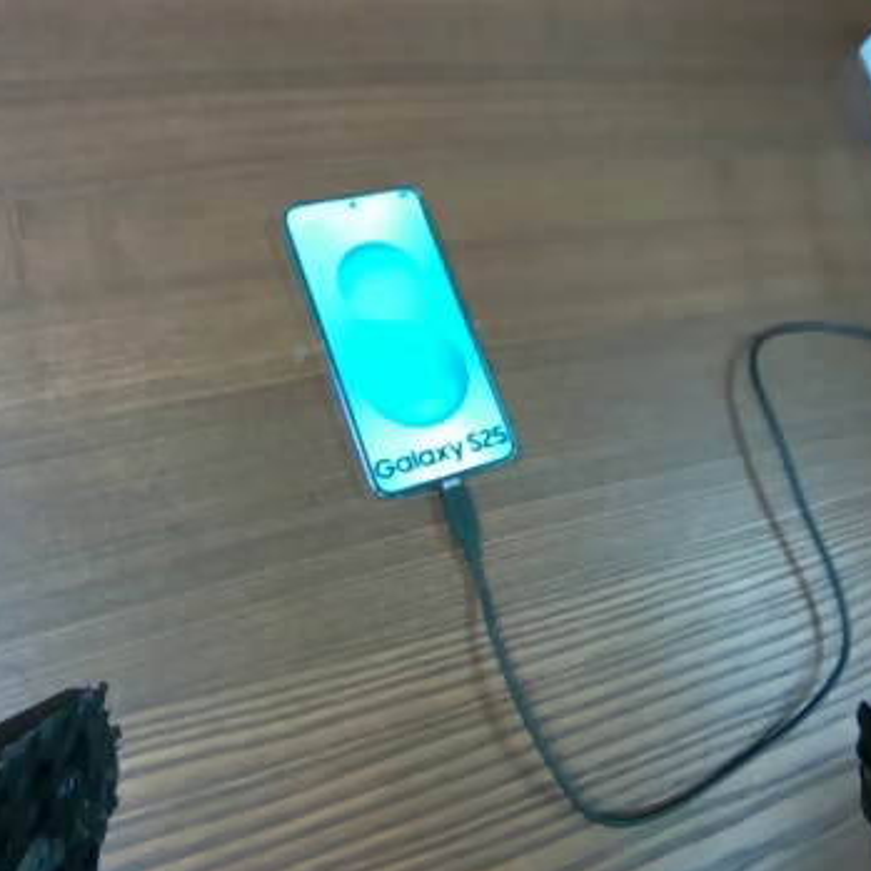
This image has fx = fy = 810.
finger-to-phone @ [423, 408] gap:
27.8 cm.
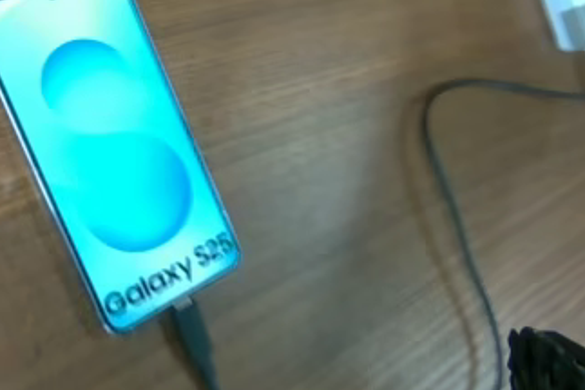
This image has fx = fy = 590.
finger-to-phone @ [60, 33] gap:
18.9 cm.
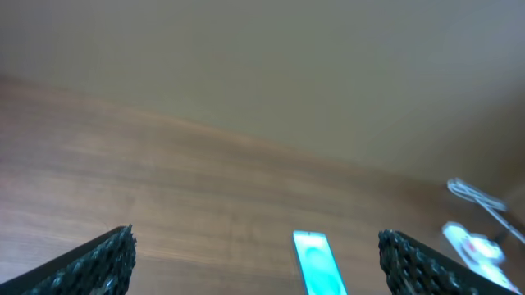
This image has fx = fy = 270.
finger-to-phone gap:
37.3 cm.
